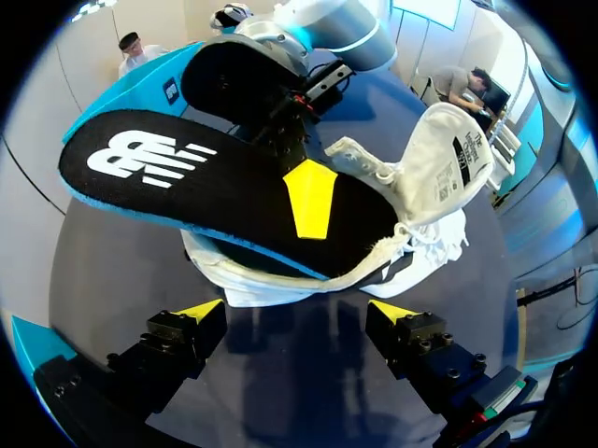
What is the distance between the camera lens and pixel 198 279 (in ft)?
0.625

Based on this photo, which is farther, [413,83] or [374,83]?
[413,83]

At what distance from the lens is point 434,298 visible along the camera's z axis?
18.3cm

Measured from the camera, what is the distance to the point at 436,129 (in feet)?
0.297

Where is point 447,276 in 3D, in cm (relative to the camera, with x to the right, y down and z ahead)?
(19.1, 6.1, 19.4)

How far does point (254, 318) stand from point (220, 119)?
1.135 feet

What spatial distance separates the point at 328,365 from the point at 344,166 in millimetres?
176

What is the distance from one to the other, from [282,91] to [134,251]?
261mm

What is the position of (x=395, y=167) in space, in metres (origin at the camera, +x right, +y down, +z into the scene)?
(0.074, -0.046, 0.131)

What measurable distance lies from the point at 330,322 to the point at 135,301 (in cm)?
23.3

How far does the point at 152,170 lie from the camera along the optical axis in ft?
0.202

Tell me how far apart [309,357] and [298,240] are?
13.4 cm

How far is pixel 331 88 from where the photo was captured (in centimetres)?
10.9

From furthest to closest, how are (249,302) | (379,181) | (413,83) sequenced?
(413,83)
(249,302)
(379,181)

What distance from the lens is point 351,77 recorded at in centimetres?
44.0

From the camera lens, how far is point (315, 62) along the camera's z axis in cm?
50.6

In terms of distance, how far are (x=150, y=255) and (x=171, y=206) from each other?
19.8 centimetres

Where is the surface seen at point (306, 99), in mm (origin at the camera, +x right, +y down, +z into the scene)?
(6, -90, 116)

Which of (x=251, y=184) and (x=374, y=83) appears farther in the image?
(x=374, y=83)

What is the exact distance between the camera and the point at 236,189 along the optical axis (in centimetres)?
8.6

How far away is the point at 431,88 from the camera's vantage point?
1118 millimetres

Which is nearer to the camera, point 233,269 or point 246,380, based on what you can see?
point 233,269

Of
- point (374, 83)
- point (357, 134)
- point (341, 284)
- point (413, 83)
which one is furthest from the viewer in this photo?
point (413, 83)
